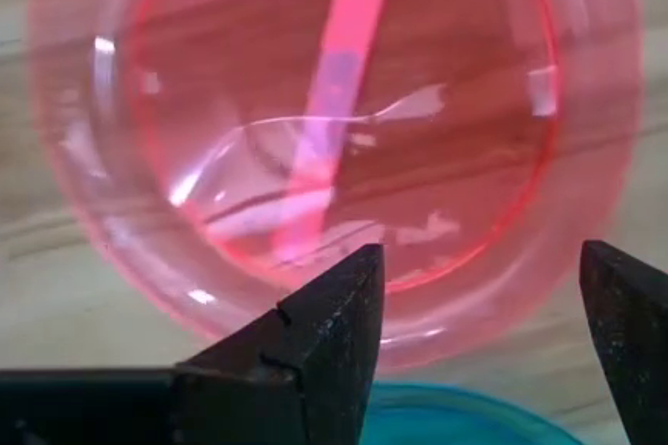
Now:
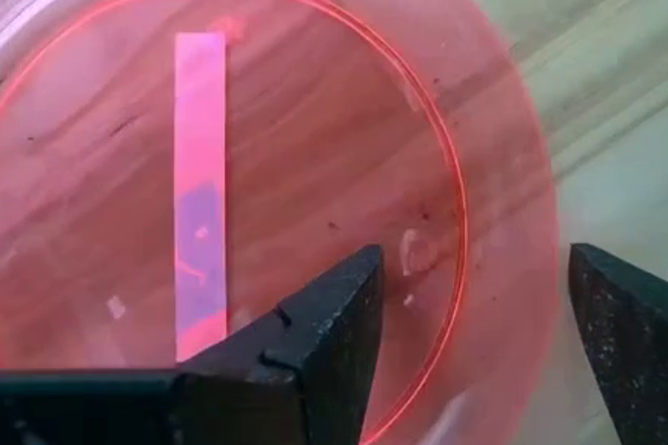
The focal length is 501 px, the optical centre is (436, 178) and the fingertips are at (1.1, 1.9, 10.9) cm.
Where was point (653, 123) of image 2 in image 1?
out of view
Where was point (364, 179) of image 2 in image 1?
[475, 87]
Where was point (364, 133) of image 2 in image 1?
[487, 47]
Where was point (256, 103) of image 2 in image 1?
out of view
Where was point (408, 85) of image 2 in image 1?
[540, 18]
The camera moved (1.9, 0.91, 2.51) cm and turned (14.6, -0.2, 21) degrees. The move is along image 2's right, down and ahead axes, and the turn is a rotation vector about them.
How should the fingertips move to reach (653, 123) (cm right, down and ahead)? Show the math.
Same point in image 1: out of view, so can't triangulate
Depth ≈ 11.4 cm
Right of the camera = (x − centre x) × depth ÷ focal length = (653 − 436) × 11.4 ÷ 501 = 4.9 cm
Down from the camera = (y − centre y) × depth ÷ focal length = (123 − 178) × 11.4 ÷ 501 = -1.3 cm
From the fingertips = (right, down, depth) − fingertips = (4.9, -1.3, 11.4) − (1.1, 1.9, 10.9) = (3.8, -3.2, 0.5) cm
Between the fingers? no
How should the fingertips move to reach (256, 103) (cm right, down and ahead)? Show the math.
Same point in image 1: out of view, so can't triangulate
Depth ≈ 11.8 cm
Right of the camera = (x − centre x) × depth ÷ focal length = (256 − 436) × 11.8 ÷ 501 = -4.2 cm
Down from the camera = (y − centre y) × depth ÷ focal length = (103 − 178) × 11.8 ÷ 501 = -1.8 cm
From the fingertips = (right, down, depth) − fingertips = (-4.2, -1.8, 11.8) − (1.1, 1.9, 10.9) = (-5.3, -3.7, 0.9) cm
Between the fingers? no
